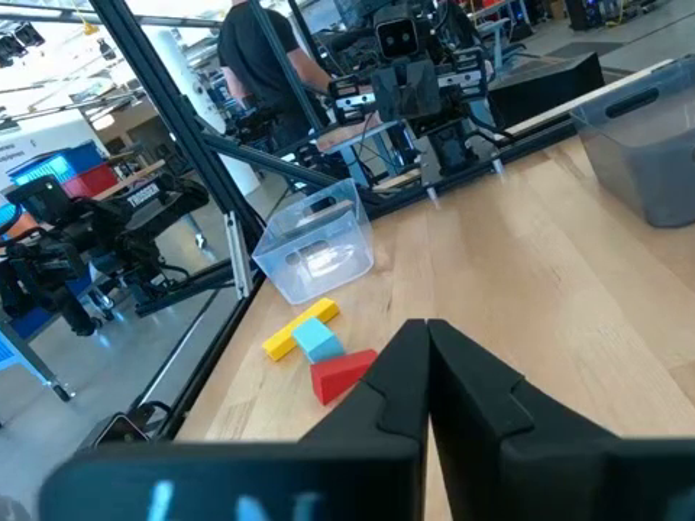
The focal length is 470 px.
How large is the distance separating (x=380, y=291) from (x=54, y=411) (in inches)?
124.93

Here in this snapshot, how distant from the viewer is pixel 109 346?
3581 mm

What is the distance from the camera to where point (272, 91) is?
2085 millimetres

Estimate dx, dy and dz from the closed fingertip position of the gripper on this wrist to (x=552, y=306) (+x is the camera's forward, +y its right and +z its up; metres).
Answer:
(0.251, 0.144, -0.019)

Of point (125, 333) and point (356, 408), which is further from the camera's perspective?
point (125, 333)

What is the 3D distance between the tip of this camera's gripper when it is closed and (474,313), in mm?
311

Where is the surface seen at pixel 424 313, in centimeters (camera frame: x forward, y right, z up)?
(44.2, 7.5, -5.0)

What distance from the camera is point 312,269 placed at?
0.582 metres

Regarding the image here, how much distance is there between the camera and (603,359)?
0.290 m

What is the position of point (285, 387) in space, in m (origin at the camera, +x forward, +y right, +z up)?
(0.448, -0.057, -0.120)

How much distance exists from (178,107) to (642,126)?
0.623 metres

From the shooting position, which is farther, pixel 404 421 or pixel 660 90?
pixel 660 90

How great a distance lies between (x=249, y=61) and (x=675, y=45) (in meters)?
3.569

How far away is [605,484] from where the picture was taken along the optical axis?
33 mm

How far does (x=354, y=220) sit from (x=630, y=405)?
0.367m

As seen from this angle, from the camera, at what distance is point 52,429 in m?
2.768

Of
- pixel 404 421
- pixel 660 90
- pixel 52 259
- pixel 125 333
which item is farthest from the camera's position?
pixel 125 333

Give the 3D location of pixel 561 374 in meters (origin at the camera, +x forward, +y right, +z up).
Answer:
(0.298, 0.142, -0.075)

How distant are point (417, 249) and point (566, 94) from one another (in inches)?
84.29

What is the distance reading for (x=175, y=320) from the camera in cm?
343.4

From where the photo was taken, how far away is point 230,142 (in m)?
0.735

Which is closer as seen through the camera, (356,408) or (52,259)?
(356,408)

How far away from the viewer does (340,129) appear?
199.6cm

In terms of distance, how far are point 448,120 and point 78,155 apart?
12.607 ft

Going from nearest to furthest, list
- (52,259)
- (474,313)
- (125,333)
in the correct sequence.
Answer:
(474,313) < (52,259) < (125,333)

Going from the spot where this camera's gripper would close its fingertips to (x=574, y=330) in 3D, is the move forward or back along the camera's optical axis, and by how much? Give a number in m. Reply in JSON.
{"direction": "forward", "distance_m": 0.217}

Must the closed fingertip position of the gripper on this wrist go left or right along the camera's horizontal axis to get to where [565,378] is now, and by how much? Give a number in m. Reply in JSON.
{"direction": "right", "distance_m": 0.122}
